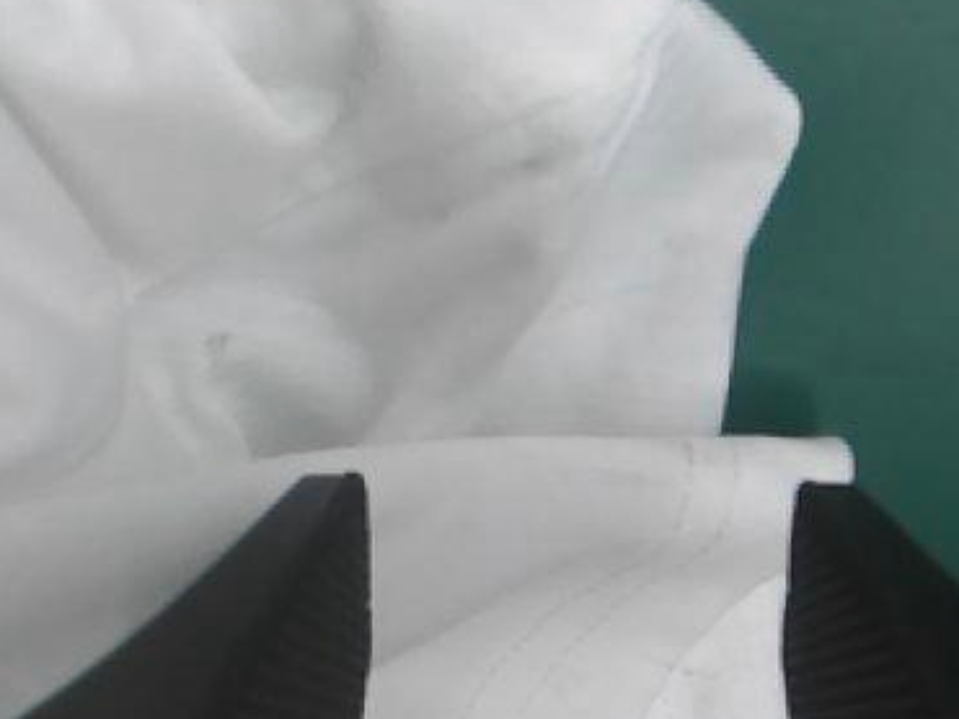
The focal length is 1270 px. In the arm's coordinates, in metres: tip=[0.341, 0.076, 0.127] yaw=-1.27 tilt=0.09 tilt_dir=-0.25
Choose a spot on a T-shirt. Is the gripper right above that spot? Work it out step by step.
T-shirt: pixel (262, 192)
Spot straight below the gripper: (566, 438)
Offset right in the image ≈ -0.034 m
Offset up in the image ≈ 0.028 m
Image right, in the arm's axes = (cos(yaw), sin(yaw)) = (cos(-1.27), sin(-1.27)) = (0.296, -0.955)
Image up, in the arm's axes = (-sin(yaw), cos(yaw)) = (0.955, 0.296)
Move = offset right × image right + offset up × image up = -0.034 × (0.296, -0.955) + 0.028 × (0.955, 0.296) = (0.017, 0.041) m
Goal = tip + move = (0.341, 0.076) + (0.017, 0.041) = (0.358, 0.117) m
Length of the move = √(0.017² + 0.041²) = 0.044 m
Lined up (within 0.02 m)? 0.044 ≥ 0.02, so no
